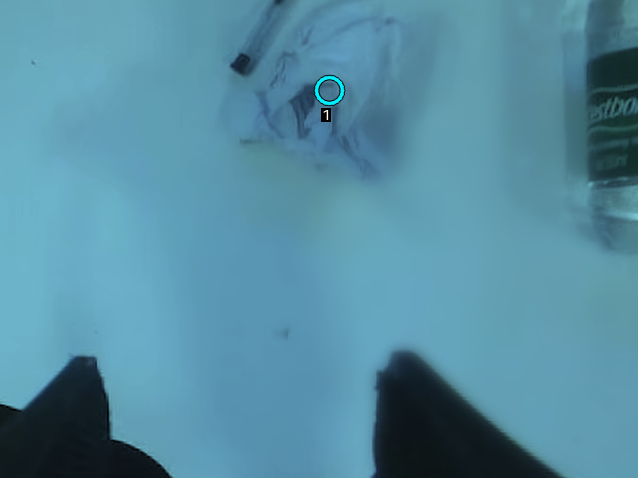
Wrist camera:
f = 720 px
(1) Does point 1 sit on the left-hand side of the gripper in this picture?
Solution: No
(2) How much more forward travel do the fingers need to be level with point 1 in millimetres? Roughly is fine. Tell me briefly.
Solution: 202 millimetres or so.
